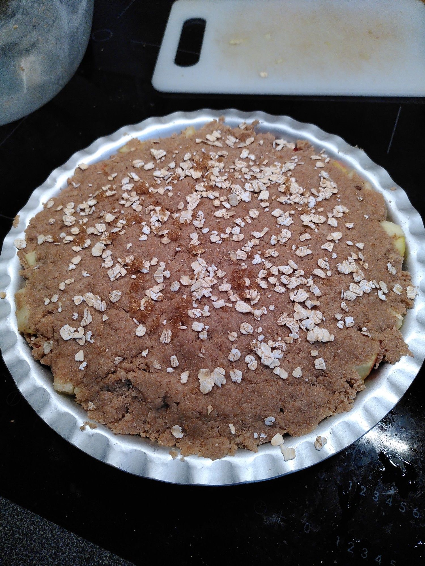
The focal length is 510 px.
the crumbly brown topping texture @ x=214, y=287 real width: 240 mm
the cutting board handle hole @ x=190, y=42 width (real): 22 mm
less depth (the crumbly brown topping texture @ x=214, y=287 vs the cutting board handle hole @ x=190, y=42): The crumbly brown topping texture
